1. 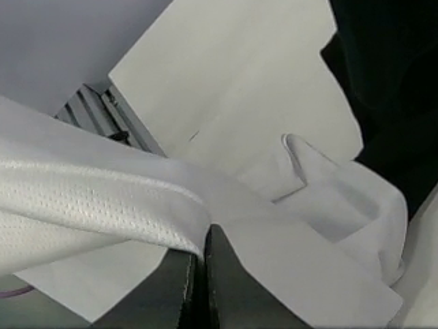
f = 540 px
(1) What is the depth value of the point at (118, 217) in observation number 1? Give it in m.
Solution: 0.133 m
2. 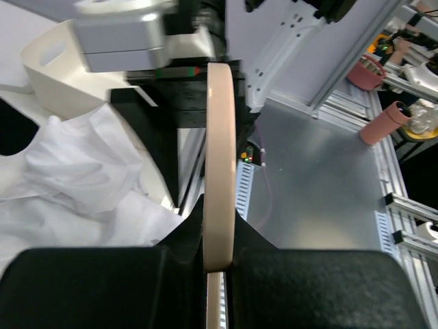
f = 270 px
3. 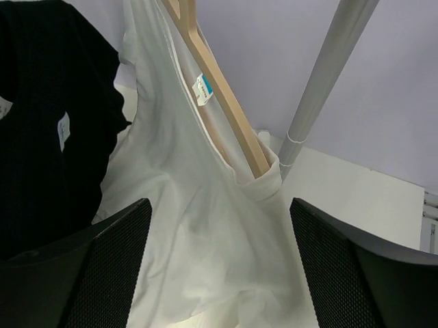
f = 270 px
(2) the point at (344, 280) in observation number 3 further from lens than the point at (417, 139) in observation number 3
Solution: Nope
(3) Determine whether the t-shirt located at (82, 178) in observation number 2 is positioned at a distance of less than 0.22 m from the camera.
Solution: Nope
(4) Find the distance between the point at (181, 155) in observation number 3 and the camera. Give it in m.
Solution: 0.464 m
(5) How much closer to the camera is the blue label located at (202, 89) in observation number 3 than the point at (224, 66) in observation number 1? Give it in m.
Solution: 0.422 m
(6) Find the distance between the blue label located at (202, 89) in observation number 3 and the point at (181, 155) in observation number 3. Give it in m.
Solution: 0.245 m
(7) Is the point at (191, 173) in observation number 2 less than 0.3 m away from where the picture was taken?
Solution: Nope
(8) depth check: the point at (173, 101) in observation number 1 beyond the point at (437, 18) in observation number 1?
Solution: Yep
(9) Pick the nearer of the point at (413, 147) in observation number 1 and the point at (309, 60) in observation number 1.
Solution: The point at (413, 147) in observation number 1
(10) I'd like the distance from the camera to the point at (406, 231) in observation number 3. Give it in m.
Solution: 0.548 m
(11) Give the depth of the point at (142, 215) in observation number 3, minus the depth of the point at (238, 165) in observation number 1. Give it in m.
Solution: -0.416 m
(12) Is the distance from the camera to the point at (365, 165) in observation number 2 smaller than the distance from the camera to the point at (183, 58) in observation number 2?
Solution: Nope
